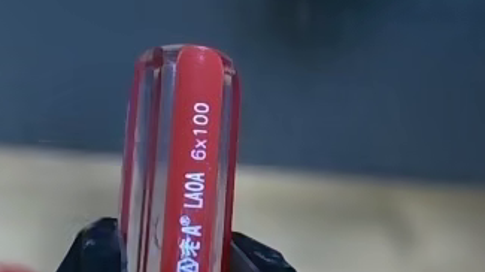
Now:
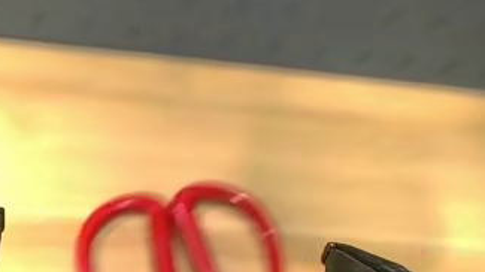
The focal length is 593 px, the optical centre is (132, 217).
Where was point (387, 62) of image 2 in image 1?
hidden
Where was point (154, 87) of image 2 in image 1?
out of view
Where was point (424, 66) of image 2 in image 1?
hidden
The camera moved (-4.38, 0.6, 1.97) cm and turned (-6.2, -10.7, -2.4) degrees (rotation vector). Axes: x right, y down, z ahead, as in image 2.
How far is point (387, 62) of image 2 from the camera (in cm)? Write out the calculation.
Same point in image 1: hidden, so can't triangulate
Depth ≈ 30.4 cm
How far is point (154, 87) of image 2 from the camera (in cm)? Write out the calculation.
Same point in image 1: out of view, so can't triangulate
Depth ≈ 29.2 cm
